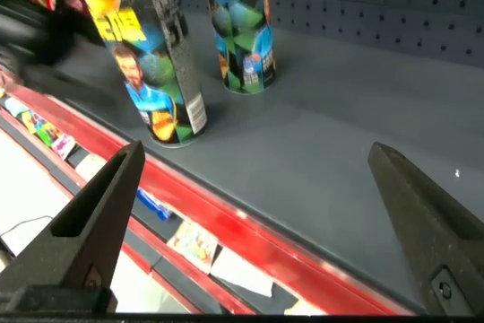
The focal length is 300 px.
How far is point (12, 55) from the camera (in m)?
0.291
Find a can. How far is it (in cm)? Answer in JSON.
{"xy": [141, 25], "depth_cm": 20.5}
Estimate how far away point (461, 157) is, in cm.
24.6
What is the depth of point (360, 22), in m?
0.372
